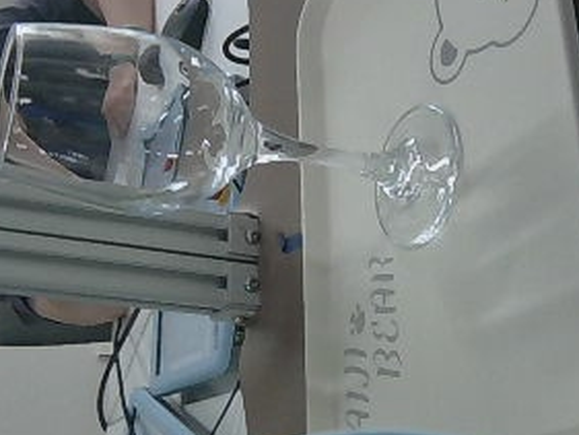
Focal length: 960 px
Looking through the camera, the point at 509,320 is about 0.383 meters away.
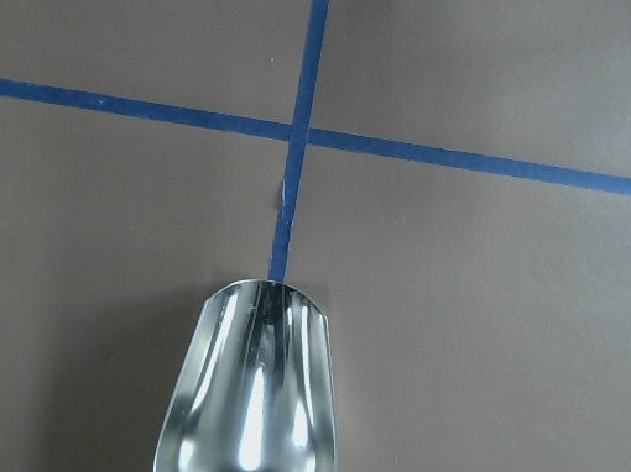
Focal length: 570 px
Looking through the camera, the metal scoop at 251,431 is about 0.316 meters away.
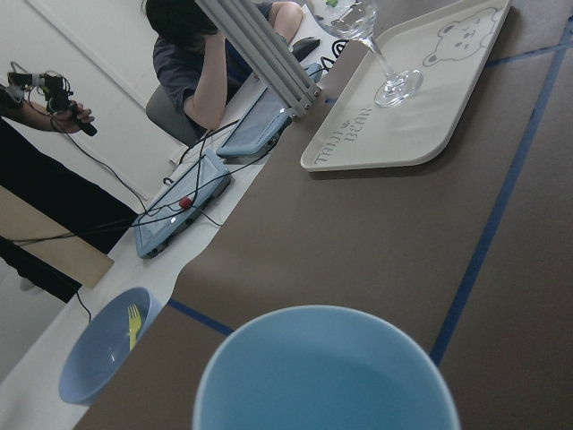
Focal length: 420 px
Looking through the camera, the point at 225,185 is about 0.962 meters away.
